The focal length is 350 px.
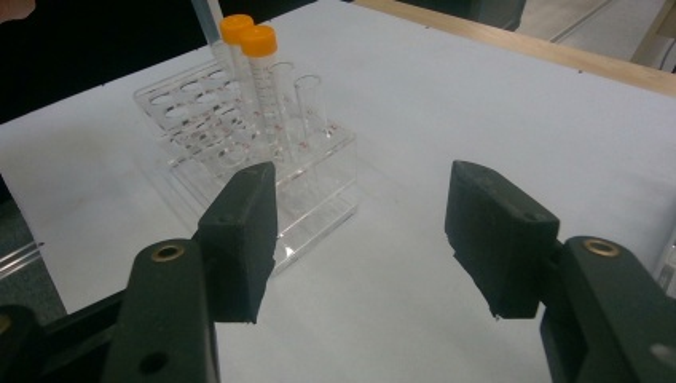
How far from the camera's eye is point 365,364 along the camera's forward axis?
0.186 meters

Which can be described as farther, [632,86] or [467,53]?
[467,53]

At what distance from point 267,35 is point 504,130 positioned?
0.754 feet

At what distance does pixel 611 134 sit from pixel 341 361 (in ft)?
0.990

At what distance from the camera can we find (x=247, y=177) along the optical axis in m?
0.095

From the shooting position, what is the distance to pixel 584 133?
1.012ft

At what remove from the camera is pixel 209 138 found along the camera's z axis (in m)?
0.221

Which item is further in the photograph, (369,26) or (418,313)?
(369,26)

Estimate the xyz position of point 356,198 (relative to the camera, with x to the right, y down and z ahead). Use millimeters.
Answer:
(14, 6, 269)

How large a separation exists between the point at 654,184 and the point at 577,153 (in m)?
0.054

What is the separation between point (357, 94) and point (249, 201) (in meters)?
0.309

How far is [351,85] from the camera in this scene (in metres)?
0.384

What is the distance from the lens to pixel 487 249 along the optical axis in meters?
0.082

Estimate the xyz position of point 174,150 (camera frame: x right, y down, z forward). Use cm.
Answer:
(-15.1, -3.7, 32.1)

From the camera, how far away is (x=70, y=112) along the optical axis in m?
0.378

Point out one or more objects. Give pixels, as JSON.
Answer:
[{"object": "clear rack", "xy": [241, 134]}]

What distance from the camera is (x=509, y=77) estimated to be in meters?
0.379

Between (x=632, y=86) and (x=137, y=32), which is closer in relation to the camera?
(x=632, y=86)
